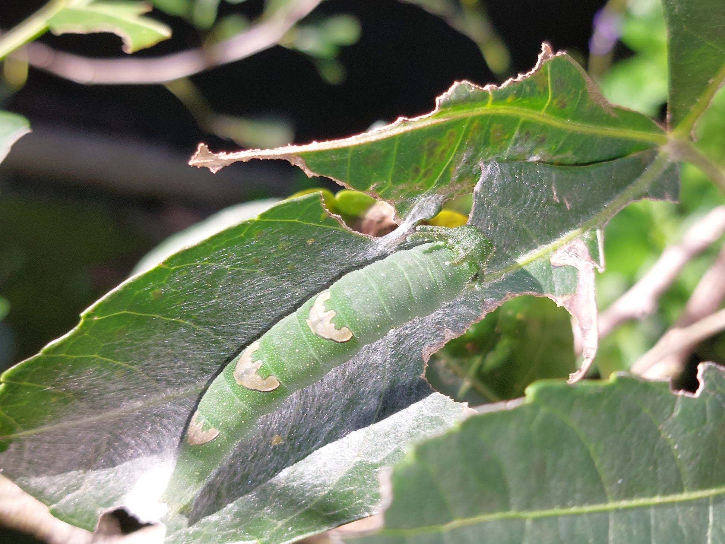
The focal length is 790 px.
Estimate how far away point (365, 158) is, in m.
0.085
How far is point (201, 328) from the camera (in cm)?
8.9
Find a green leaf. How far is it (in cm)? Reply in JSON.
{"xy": [473, 138], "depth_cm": 8.8}
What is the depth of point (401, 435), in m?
0.089
